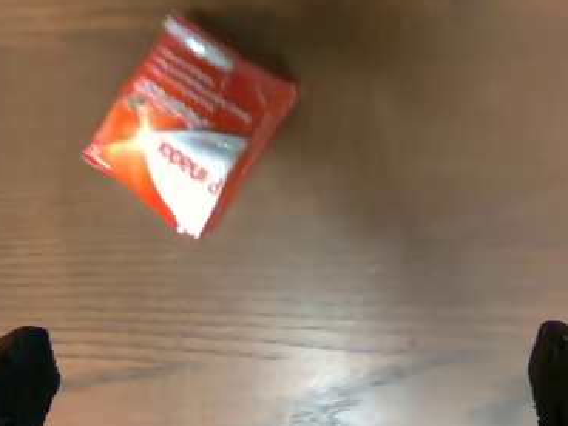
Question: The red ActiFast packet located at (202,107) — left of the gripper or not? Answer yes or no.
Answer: yes

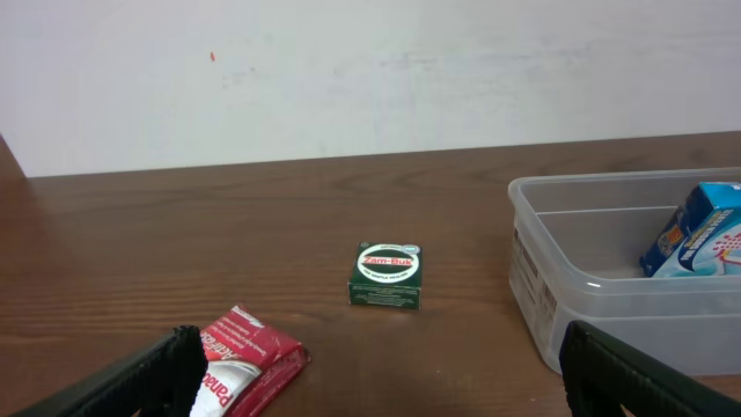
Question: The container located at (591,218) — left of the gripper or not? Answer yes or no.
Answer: no

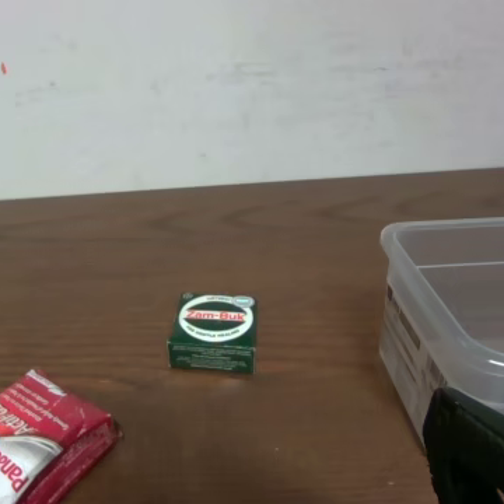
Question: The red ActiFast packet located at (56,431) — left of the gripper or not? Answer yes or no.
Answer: yes

